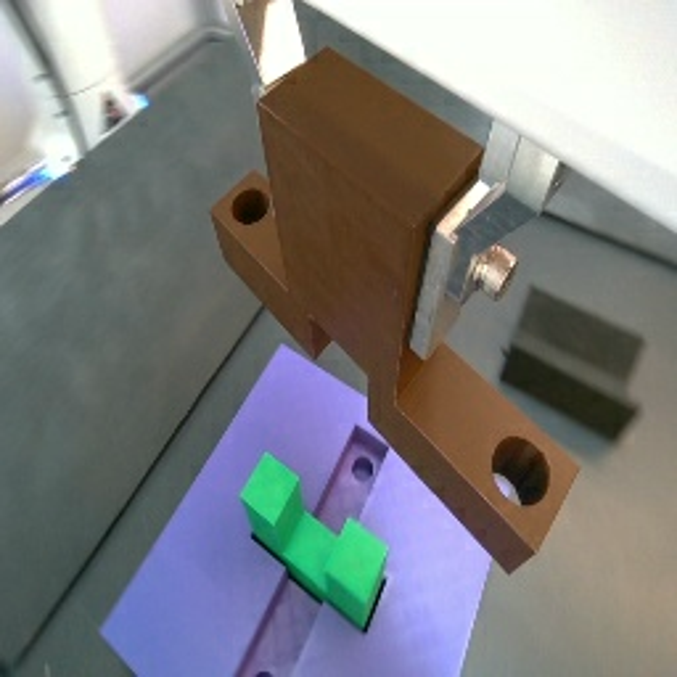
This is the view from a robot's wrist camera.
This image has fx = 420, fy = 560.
**Give me the depth of the point at [67, 398].**
36.7 centimeters.

**Tell which is farther away: the point at [591, 59] or the point at [128, 442].**
The point at [128, 442].

**Can you measure the point at [591, 59] to the point at [128, 442]?**
42.5 centimeters.

